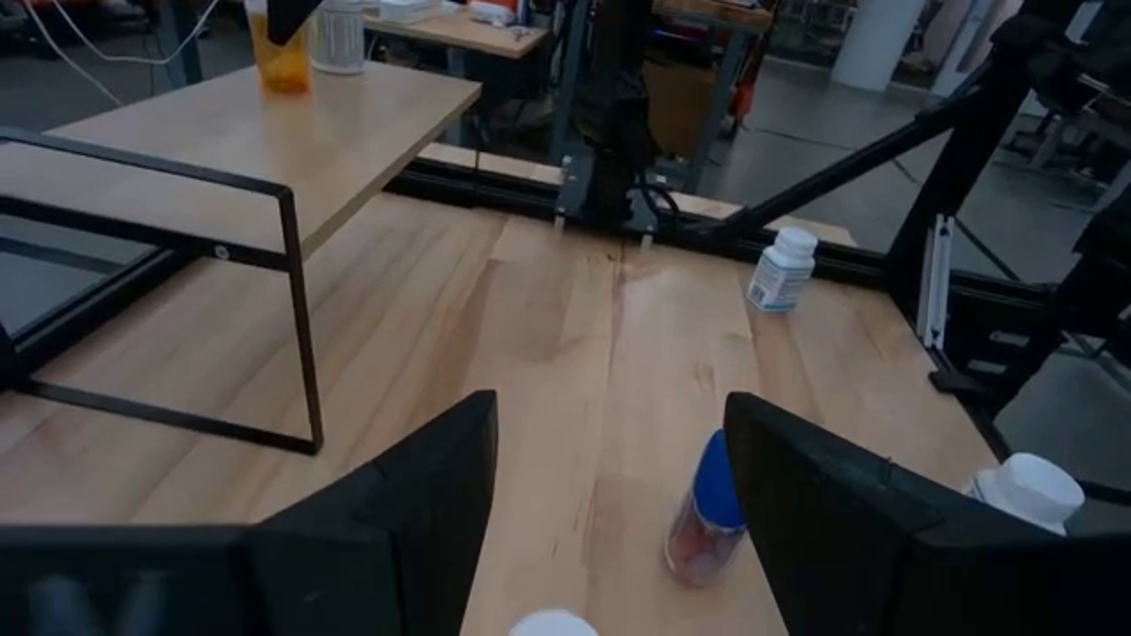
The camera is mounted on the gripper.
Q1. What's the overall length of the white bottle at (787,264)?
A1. Approximately 9.2 cm

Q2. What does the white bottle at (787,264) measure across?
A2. Approximately 5.0 cm

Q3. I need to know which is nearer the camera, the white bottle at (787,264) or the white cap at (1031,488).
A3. The white cap

